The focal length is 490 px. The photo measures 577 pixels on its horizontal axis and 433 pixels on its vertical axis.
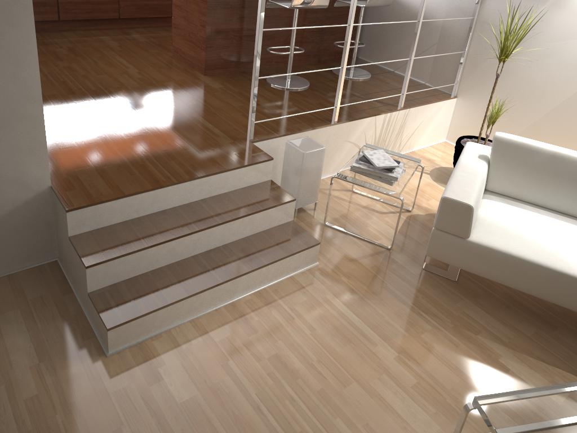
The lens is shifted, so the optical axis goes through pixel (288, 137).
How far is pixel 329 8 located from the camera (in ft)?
16.0

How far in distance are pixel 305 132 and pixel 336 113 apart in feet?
1.03

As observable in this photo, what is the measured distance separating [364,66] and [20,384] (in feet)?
13.4

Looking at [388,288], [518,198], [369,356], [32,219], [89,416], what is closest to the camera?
[89,416]

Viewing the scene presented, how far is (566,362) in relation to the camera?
2.38 m

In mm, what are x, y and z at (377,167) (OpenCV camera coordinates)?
(536, 178, 2961)

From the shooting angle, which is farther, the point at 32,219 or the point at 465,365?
the point at 32,219

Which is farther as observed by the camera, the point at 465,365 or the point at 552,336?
the point at 552,336

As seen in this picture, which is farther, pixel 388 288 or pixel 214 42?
pixel 214 42

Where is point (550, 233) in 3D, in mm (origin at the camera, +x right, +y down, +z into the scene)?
(1417, 520, 2671)

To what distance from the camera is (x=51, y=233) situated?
8.44 ft

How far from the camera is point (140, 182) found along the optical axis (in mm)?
2588

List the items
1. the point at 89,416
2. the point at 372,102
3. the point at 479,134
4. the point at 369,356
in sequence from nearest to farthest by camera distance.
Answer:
the point at 89,416
the point at 369,356
the point at 479,134
the point at 372,102

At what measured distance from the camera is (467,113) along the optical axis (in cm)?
450

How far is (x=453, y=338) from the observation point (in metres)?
2.45

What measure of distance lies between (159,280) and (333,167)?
5.93 feet

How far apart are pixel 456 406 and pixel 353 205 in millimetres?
1555

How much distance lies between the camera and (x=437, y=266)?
2.95 metres

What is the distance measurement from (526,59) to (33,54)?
140 inches

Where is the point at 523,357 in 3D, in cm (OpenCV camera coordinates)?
(114, 106, 239)

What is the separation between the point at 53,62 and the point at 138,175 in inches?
81.6

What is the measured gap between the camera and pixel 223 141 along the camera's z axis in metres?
3.14

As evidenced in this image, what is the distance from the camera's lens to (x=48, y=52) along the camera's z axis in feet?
14.4
